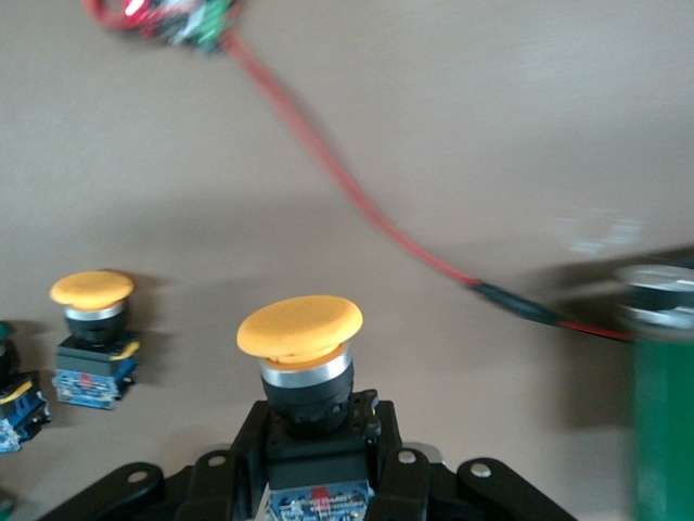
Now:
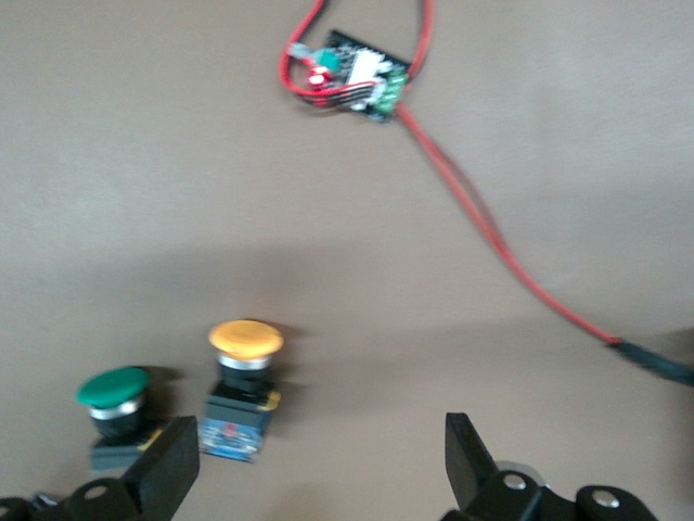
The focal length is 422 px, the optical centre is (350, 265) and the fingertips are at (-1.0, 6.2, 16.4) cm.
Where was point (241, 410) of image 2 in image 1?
[92, 361]
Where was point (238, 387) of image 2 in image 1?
[84, 338]
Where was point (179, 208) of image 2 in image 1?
[13, 158]
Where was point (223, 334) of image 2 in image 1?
[63, 286]
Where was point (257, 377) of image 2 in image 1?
[104, 327]
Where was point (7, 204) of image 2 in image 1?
out of view
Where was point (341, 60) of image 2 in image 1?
out of view
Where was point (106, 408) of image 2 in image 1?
out of view
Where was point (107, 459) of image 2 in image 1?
out of view
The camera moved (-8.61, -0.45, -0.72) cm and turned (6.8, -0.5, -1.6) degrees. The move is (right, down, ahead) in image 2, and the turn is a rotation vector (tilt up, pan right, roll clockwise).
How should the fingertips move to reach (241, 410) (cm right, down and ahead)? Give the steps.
Match in image 1: (92, 361)
Lens distortion: small
Corrected for the turn = (92, 361) rotated by (-6.8, 0.5, 1.6) degrees = (85, 407)
Shift in x = 85 - 241 = -156 px
Pixels from centre = 85 - 350 = -265 px
Depth = (focal length * move right - pixels from centre * move ahead) / shift = (422 * (-8.61) - (-265) * (-0.72)) / (-156) = (-3633.42 - 190.8) / (-156) = -3824.22 / (-156) = 24.5 cm
Right of the camera = (x - centre x) * depth / focal length = (241 - 350) * 24.5 / 422 = -6.3 cm
Down from the camera = (y - centre y) * depth / focal length = (410 - 265) * 24.5 / 422 = 8.4 cm
From the fingertips = (right, down, depth) - fingertips = (-6.3, 8.4, 24.5) - (-1.0, 6.2, 16.4) = (-5.3, 2.2, 8.1) cm
Would closing now pinch that exact spot? no
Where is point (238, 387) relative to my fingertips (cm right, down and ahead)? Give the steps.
Match in image 1: (84, 338)
Lens distortion: small
Corrected for the turn = (84, 338) rotated by (-6.8, 0.5, 1.6) degrees = (79, 383)
Shift in x = 79 - 238 = -159 px
Pixels from centre = 79 - 350 = -271 px
Depth = (focal length * move right - pixels from centre * move ahead) / shift = (422 * (-8.61) - (-271) * (-0.72)) / (-159) = (-3633.42 - 195.12) / (-159) = -3828.54 / (-159) = 24.1 cm
Right of the camera = (x - centre x) * depth / focal length = (238 - 350) * 24.1 / 422 = -6.4 cm
Down from the camera = (y - centre y) * depth / focal length = (387 - 265) * 24.1 / 422 = 7.0 cm
From the fingertips = (right, down, depth) - fingertips = (-6.4, 7.0, 24.1) - (-1.0, 6.2, 16.4) = (-5.4, 0.8, 7.7) cm
Would closing now pinch that exact spot? no
